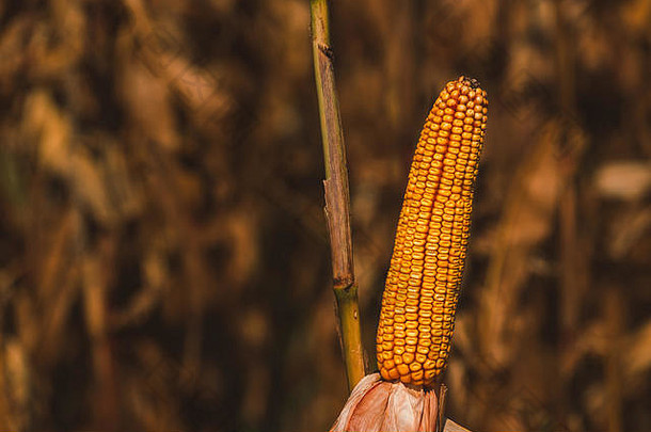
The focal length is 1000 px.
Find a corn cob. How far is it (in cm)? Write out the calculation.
Position in the image: (432, 239)
Edge pixels: (405, 382), (464, 77)
Size in pixels = √((464 − 405)² + (382 − 77)²) = 311 px
Real size ≈ 18.5 cm
Depth = focal length × real size / size in pixels = 1000 × 18.5 / 311 = 59.5 cm
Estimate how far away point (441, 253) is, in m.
0.597
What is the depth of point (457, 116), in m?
0.583
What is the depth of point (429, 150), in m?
0.591
